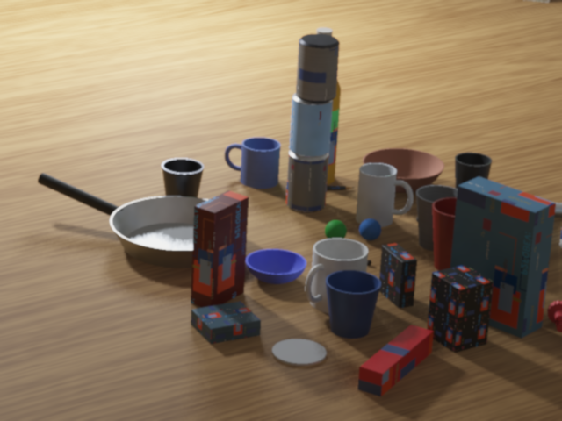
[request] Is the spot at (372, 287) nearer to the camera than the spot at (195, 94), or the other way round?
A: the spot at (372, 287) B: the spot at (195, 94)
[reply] A
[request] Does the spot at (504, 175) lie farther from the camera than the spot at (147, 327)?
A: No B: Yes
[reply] B
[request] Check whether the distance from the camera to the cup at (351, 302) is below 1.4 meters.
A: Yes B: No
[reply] B
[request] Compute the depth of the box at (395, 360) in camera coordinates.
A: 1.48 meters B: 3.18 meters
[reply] B
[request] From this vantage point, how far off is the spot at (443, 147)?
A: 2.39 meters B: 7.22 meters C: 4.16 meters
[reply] C
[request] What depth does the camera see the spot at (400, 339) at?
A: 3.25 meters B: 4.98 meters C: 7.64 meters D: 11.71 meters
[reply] A
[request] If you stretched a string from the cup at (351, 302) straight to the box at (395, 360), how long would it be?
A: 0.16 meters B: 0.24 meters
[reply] A
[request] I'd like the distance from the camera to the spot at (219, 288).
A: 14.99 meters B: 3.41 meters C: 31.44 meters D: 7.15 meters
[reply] B
